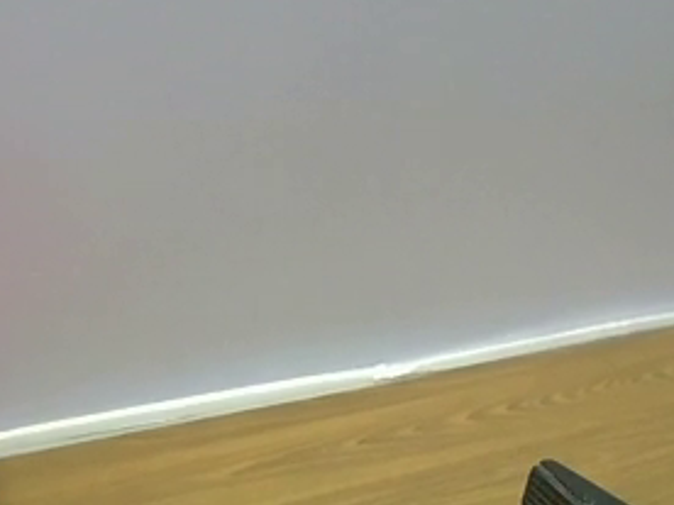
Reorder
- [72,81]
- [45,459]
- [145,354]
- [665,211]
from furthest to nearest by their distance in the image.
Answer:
1. [665,211]
2. [145,354]
3. [45,459]
4. [72,81]

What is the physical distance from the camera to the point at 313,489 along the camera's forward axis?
64.7cm

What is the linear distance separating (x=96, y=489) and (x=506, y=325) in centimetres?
38.3

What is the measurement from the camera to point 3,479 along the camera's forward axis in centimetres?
64.1

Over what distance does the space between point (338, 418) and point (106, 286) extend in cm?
20.0

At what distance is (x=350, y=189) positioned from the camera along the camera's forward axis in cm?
72.3

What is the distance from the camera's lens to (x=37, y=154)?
62.5 cm

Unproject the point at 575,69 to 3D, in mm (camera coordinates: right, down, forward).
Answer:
(179, -136, 752)

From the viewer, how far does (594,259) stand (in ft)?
2.76

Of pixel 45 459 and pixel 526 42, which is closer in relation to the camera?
pixel 45 459

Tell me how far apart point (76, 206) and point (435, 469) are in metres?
0.31

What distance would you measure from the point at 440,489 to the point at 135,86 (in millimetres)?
339

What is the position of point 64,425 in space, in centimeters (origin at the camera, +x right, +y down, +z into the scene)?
(-20.4, 12.9, 69.6)

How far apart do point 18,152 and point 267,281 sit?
0.680 feet

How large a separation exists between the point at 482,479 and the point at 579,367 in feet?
0.60

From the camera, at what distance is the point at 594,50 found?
29.58 inches

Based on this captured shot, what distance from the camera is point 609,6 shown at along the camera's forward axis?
74.0 cm

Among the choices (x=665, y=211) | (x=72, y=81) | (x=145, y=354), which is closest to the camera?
(x=72, y=81)

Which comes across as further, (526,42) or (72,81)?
(526,42)

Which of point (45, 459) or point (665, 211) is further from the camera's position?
point (665, 211)

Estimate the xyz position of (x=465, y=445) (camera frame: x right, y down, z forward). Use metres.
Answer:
(0.094, 0.142, 0.698)

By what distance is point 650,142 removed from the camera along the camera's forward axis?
810mm

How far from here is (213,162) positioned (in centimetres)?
67.3
